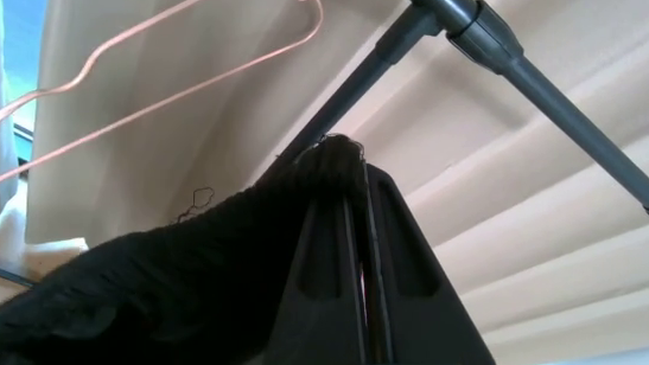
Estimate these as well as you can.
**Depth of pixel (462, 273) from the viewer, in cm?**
Around 86.7 centimetres.

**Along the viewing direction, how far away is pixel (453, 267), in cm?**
Maybe 85.3 centimetres.

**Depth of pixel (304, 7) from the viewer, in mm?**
It's about 529 millimetres away.

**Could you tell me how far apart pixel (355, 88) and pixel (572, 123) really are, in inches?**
It's about 7.1 inches.

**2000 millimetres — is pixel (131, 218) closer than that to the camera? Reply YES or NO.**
YES

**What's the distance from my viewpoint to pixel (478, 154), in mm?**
608 millimetres from the camera.

